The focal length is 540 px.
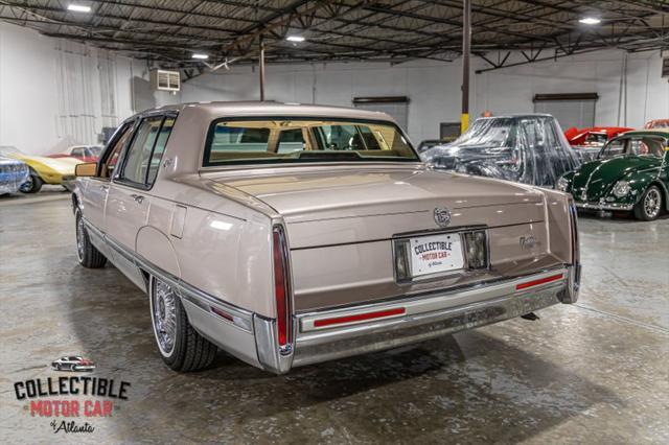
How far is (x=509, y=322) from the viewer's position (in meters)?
3.76

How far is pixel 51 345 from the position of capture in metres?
3.35

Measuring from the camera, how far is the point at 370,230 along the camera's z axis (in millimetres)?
2193

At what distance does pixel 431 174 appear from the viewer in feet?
10.2

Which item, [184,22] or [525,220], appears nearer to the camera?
[525,220]

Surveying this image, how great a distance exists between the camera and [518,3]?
1675 centimetres

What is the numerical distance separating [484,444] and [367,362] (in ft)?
3.12

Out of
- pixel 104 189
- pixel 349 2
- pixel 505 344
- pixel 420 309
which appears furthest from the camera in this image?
pixel 349 2

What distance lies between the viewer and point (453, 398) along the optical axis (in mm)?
2631

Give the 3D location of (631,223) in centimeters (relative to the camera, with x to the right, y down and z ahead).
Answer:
(464, 1, 837)

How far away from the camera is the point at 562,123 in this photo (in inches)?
906

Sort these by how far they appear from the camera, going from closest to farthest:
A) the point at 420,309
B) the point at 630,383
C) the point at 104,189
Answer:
1. the point at 420,309
2. the point at 630,383
3. the point at 104,189

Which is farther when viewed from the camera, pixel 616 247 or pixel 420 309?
pixel 616 247

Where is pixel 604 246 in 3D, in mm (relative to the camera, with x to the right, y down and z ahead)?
(3267, 284, 6484)

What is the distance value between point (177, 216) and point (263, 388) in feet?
3.21

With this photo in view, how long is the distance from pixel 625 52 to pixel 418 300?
24.2 meters

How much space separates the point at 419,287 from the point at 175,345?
1.37 m

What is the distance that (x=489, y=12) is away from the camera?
16.8 metres

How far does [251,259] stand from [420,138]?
80.0ft

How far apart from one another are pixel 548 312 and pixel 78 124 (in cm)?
2055

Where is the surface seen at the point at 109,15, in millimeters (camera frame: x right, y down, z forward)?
(-7067, -6510, 16828)

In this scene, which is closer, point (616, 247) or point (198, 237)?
point (198, 237)

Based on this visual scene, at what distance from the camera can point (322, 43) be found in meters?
21.9
